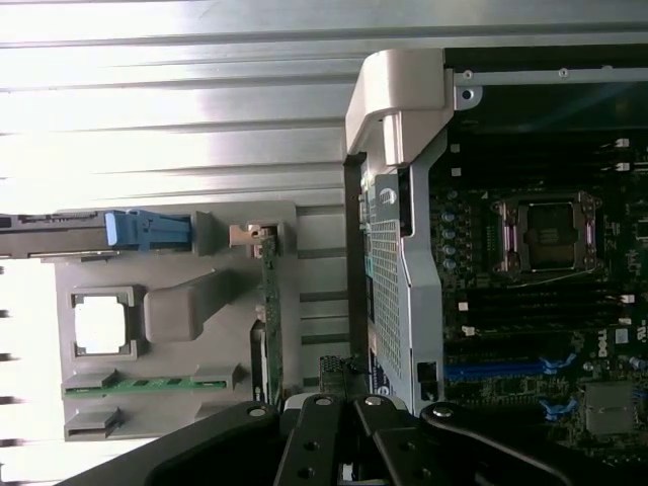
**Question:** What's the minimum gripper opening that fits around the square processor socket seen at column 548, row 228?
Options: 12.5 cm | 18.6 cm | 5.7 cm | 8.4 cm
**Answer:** 8.4 cm

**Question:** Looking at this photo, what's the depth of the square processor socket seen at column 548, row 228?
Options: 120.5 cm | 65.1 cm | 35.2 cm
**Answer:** 35.2 cm

